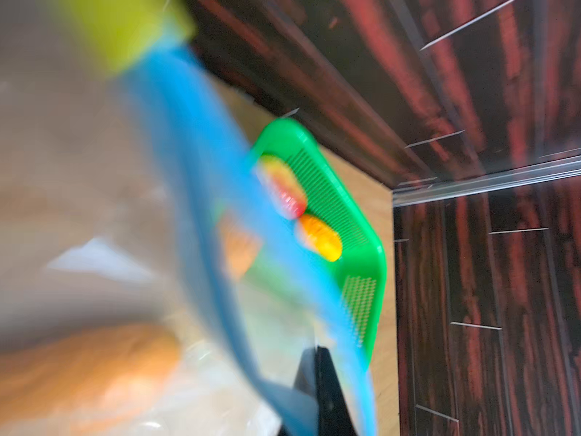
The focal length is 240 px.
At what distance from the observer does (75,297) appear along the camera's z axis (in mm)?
252

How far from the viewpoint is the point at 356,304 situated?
0.504 meters

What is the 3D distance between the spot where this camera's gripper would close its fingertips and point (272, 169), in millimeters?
312

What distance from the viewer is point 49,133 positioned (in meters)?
0.257

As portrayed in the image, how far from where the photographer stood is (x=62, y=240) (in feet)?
0.829

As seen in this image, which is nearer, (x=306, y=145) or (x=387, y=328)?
(x=306, y=145)

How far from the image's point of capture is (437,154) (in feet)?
1.802

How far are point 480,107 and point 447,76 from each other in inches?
4.29

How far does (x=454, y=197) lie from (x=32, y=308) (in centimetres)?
85.9

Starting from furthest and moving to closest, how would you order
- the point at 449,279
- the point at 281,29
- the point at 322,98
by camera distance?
the point at 449,279
the point at 322,98
the point at 281,29

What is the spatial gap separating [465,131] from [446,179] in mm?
261

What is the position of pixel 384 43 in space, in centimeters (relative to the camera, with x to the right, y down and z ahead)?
(11.7, -20.2, 29.5)

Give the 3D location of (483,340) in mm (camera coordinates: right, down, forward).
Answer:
(495, 294, 581)

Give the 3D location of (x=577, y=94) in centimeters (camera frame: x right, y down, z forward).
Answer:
(43.6, -17.7, 33.5)

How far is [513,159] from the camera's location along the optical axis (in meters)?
0.537

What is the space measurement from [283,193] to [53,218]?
0.850 feet

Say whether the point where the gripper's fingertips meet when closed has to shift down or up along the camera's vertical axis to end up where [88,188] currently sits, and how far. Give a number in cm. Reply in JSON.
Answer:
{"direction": "up", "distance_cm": 8.0}

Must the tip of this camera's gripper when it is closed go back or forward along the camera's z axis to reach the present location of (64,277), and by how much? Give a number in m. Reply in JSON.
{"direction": "forward", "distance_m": 0.156}

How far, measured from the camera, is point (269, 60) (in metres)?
0.344

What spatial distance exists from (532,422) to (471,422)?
0.127 meters

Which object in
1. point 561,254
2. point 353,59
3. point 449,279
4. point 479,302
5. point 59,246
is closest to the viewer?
point 59,246

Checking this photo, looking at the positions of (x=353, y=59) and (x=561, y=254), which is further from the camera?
(x=561, y=254)

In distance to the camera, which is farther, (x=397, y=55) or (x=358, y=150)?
(x=358, y=150)

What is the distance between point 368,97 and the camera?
391 millimetres

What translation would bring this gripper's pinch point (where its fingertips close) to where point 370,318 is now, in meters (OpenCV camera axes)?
(0.152, 0.135, 0.378)

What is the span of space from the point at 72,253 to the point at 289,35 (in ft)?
1.061

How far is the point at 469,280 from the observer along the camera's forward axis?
2.055ft
